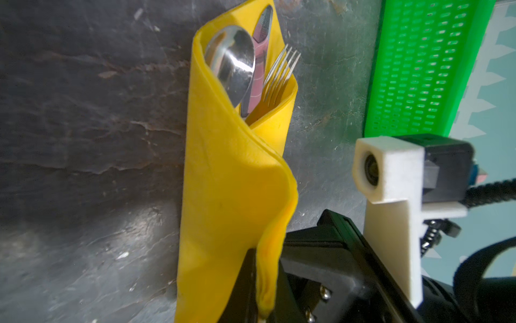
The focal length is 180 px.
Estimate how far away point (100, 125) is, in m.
0.078
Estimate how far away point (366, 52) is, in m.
0.241
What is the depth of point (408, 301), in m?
0.101
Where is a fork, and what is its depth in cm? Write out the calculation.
Location: (280, 73)
Opposite edges: (263, 102), (292, 52)
Apparent span = sqrt((292 - 263)**2 + (102 - 52)**2) = 58 px
True span ~ 4.8 cm
Distance from the camera = focal length * true span / apparent span = 180 * 4.8 / 58 = 14.9 cm
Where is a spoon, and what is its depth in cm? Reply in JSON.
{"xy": [230, 58], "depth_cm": 9.5}
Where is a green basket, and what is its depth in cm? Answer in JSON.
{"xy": [432, 32], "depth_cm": 19.8}
